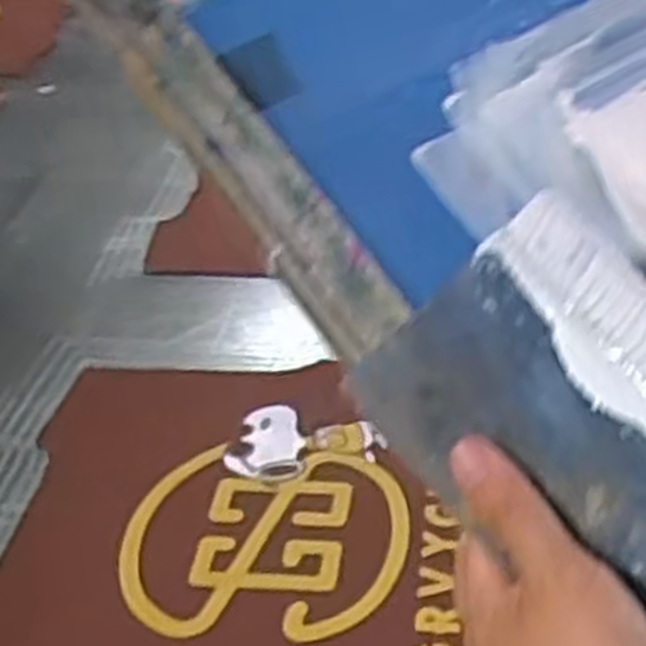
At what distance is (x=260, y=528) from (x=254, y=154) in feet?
0.912

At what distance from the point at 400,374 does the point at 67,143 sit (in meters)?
0.898

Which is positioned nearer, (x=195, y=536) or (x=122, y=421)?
(x=195, y=536)

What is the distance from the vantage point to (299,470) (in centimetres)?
77.3

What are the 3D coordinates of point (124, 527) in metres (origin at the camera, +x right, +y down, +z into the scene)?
(-0.134, 0.141, 0.740)

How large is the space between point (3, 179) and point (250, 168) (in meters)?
0.677

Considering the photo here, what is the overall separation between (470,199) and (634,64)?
159 mm

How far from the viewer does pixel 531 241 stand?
1.439ft

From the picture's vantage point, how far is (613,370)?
42.5cm

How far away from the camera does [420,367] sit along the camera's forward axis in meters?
0.422

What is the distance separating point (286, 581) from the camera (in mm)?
682

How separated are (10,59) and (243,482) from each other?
987 mm

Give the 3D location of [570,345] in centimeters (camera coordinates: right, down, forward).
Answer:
(10.2, 0.9, 42.7)

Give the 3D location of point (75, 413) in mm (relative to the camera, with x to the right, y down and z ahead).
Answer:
(-189, 71, 842)

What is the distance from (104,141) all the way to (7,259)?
0.789 ft

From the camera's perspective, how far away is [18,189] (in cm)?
114.6

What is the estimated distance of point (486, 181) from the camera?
0.591 m

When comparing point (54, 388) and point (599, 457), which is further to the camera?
point (54, 388)

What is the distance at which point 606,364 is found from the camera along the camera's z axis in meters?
0.426

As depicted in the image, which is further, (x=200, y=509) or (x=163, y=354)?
(x=163, y=354)

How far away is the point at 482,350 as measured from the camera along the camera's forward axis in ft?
1.397

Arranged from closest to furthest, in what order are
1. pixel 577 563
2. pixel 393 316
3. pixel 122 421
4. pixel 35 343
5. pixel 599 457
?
pixel 577 563 < pixel 599 457 < pixel 393 316 < pixel 122 421 < pixel 35 343

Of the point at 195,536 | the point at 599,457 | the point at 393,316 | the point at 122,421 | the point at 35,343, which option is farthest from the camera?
the point at 35,343
